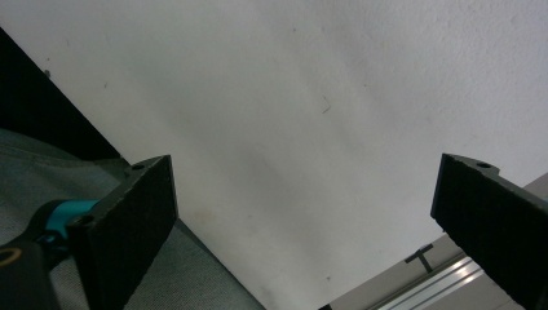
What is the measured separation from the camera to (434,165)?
6.04 inches

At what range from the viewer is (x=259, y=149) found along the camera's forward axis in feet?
0.477

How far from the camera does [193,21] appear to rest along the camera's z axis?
0.424ft

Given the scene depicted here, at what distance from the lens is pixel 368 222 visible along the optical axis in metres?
0.159

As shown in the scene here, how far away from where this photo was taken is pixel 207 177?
147 millimetres

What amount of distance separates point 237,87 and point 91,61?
69mm

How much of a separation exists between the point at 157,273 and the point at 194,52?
0.140 m

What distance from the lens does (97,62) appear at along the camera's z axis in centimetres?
13.1

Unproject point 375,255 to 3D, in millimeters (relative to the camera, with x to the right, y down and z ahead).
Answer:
(60, 59, 164)

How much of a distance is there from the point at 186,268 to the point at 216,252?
0.125ft

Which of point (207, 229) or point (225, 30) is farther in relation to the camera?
point (207, 229)

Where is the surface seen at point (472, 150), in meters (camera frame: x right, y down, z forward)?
(0.109, -0.002, 0.153)

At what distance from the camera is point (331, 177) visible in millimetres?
151

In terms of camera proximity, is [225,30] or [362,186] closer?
[225,30]

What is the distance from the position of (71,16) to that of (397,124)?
164 millimetres

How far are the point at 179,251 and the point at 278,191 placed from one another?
0.082 metres

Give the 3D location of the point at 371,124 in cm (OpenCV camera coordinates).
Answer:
(5.1, -1.6, 14.6)

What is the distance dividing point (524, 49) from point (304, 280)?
169 millimetres

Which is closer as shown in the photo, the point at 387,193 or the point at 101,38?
the point at 101,38

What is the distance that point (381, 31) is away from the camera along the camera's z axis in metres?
0.135

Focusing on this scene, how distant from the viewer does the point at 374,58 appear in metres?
0.138
